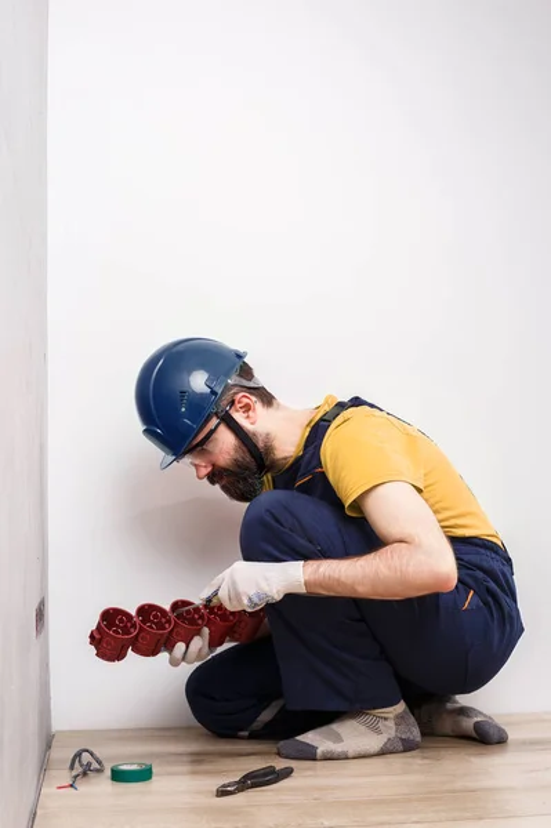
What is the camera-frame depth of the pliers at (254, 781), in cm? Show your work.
Edges: (216, 789), (294, 769)
Physical size across the view ≈ 14.2 cm
Size in the image = √((294 - 216)² + (789 - 769)²) = 81 px
Focal length ≈ 990 px
Depth = focal length × physical size / size in the image = 990 × 14.2 / 81 = 173.6 cm
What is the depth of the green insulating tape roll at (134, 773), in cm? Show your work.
Edges: (110, 773), (153, 773)
Physical size across the view ≈ 7.8 cm
Size in the image = 153 - 110 = 43 px
Depth = focal length × physical size / size in the image = 990 × 7.8 / 43 = 179.6 cm
